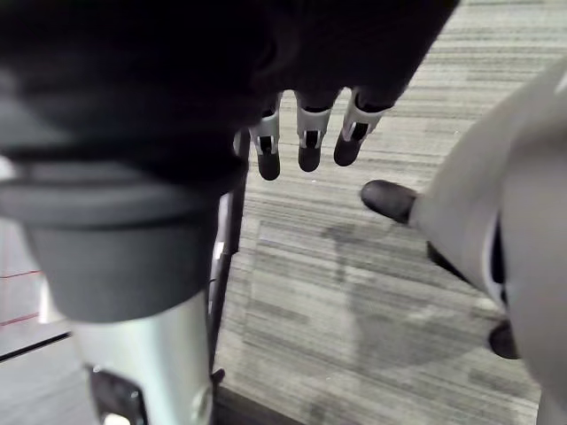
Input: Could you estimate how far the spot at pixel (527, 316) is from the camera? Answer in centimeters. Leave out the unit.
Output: 7.8
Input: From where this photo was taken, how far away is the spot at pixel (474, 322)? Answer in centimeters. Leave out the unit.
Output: 52.2
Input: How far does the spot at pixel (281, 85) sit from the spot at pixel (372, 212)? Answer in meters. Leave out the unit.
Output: 0.556
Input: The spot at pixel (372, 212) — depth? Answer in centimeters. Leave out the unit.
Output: 58.5
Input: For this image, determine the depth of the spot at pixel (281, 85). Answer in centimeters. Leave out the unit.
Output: 7.0
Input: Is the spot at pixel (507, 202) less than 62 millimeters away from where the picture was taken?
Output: No.
